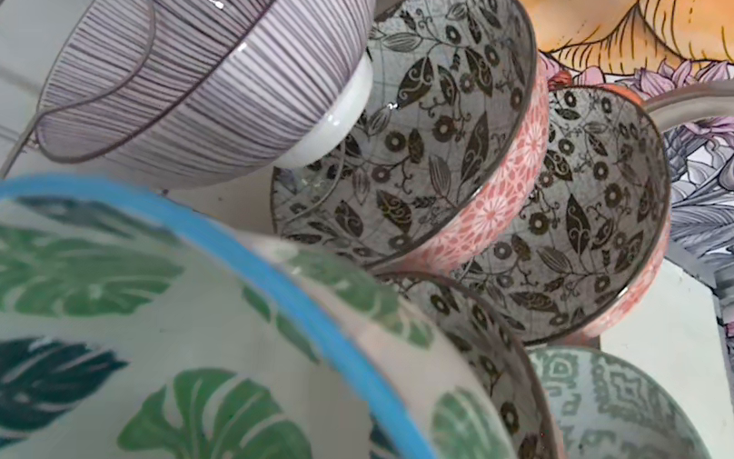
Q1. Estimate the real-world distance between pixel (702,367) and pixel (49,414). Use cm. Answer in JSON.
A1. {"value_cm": 47}

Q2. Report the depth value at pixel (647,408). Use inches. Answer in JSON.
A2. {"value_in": 8}

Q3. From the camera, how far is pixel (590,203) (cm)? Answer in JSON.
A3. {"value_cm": 29}

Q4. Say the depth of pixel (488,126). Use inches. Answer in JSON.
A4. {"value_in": 10}

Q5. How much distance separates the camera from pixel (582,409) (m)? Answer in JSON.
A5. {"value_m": 0.23}

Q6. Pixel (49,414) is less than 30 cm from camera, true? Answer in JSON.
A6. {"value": true}

